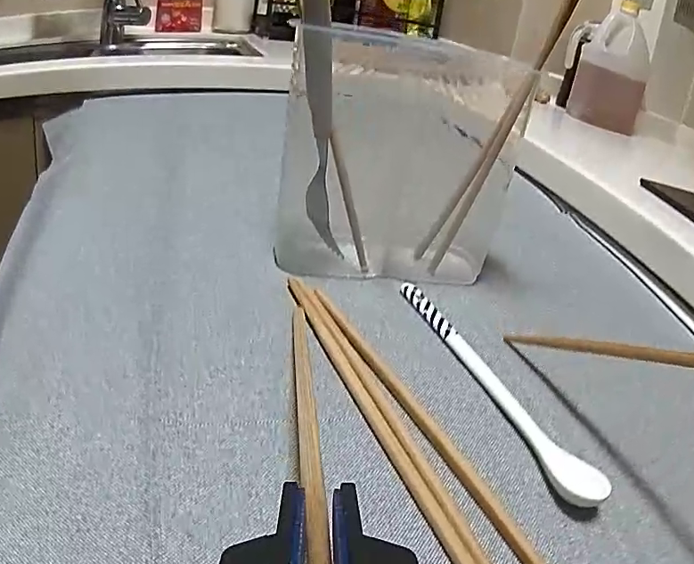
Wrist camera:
Operator: Do you see a white spoon anywhere? True or false?
Robot: true
Operator: Point to the grey cloth, then give the depth in metres.
Robot: 141,335, 0.265 m
Operator: Locate the fork and estimate the distance from the camera (metres).
Robot: 320,137, 0.308 m
Operator: Give a pixel on a single chopstick, and its distance along the optical axis in metres.
Robot: 310,458, 0.206 m
Operator: How far back from the lens is pixel 445,252?
Robot: 0.361 m
